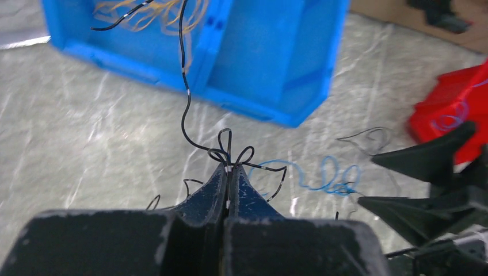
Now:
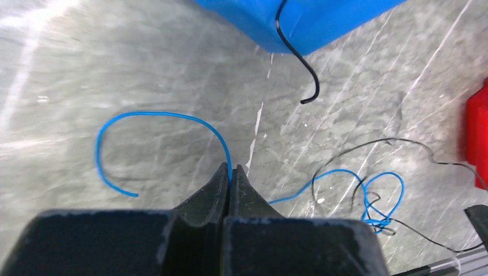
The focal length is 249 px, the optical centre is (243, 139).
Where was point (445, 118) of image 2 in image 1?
[397, 132]
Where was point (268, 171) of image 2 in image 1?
[301, 178]
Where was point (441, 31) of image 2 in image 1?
[368, 93]
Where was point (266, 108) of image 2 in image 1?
[292, 150]
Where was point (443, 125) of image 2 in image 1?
[399, 136]
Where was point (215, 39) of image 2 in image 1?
[265, 129]
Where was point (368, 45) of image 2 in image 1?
[330, 111]
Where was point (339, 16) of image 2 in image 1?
[300, 117]
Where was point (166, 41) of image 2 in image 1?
[248, 134]
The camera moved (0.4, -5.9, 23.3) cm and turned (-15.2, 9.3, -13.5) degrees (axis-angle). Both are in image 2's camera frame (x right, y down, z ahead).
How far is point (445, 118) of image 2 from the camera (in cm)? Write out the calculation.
Match in image 1: (397, 132)
Lens distortion: small
Without the rotation = (397, 132) rotated by (15.2, -9.3, 13.5) degrees = (354, 98)
Parallax in x = 354 - 445 = -91 px
Pixels from centre = 354 - 243 = 111 px
Depth = (focal length * move right - pixels from centre * move ahead) / parallax = (249 * 0.4 - 111 * 23.3) / (-91) = (99.6 - 2586.3) / (-91) = -2486.7 / (-91) = 27.3 cm
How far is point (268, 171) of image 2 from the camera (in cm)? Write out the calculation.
Match in image 1: (301, 178)
Lens distortion: small
Without the rotation = (301, 178) rotated by (15.2, -9.3, 13.5) degrees = (257, 119)
Parallax in y = 119 - 171 = -52 px
Pixels from centre = 119 - 139 = -20 px
Depth = (focal length * move down - pixels from centre * move ahead) / parallax = (249 * (-5.9) - (-20) * 23.3) / (-52) = (-1469.1 - (-466)) / (-52) = -1003.1 / (-52) = 19.3 cm
